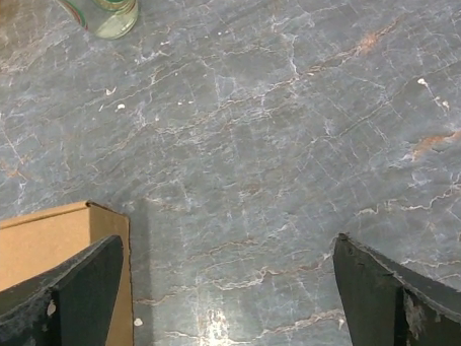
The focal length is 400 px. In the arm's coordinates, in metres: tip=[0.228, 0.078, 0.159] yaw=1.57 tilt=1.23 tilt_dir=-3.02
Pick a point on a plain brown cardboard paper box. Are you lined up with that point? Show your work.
Plain brown cardboard paper box: at (36, 240)
Where the gripper would land if lowered straight down: (298, 286)
Offset right in the picture ≈ -0.190 m
Offset up in the picture ≈ 0.038 m
Picture right, in the arm's axes = (cos(yaw), sin(yaw)) = (cos(1.57), sin(1.57)) = (0.001, 1.000)
Picture up, in the arm's axes = (-sin(yaw), cos(yaw)) = (-1.000, 0.001)
Move = offset right × picture right + offset up × picture up = -0.190 × (0.001, 1.000) + 0.038 × (-1.000, 0.001) = (-0.038, -0.190) m
Goal = tip + move = (0.228, 0.078) + (-0.038, -0.190) = (0.190, -0.112) m
Distance to move = √((-0.038)² + (-0.190)²) = 0.194 m
Lined up (within 0.02 m)? 0.194 ≥ 0.02, so no
